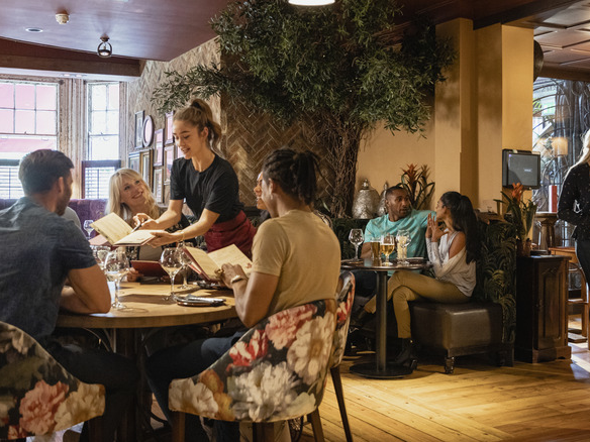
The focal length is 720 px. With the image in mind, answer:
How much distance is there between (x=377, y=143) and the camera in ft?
23.0

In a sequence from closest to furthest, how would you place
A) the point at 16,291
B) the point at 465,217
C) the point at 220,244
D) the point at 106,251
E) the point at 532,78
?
1. the point at 16,291
2. the point at 106,251
3. the point at 220,244
4. the point at 465,217
5. the point at 532,78

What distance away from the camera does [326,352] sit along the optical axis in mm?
2425

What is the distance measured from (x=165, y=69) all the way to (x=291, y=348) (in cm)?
728

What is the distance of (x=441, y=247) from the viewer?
517 cm

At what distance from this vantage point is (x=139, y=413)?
3.38m

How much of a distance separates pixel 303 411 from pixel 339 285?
759 millimetres

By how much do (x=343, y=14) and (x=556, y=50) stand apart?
3665mm

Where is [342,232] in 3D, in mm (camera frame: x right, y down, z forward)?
(421, 102, 6284)

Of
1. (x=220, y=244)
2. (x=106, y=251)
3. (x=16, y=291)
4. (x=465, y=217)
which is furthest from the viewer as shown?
(x=465, y=217)

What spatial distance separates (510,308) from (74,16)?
15.9ft

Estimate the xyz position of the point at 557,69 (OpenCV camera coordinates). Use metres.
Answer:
(3.41, -1.98, 9.27)

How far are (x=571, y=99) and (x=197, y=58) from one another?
17.7ft

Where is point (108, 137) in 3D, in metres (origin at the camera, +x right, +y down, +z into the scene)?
(-2.98, -1.33, 11.48)

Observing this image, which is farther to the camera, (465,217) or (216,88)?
(216,88)

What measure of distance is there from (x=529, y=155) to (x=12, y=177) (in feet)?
27.2

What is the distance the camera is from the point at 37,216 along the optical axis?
2351 mm

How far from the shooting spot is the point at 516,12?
5.81 meters

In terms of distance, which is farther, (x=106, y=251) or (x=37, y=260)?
(x=106, y=251)

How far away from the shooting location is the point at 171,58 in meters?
8.58

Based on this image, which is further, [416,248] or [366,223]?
[366,223]

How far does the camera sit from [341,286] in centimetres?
303

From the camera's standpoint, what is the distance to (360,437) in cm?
351
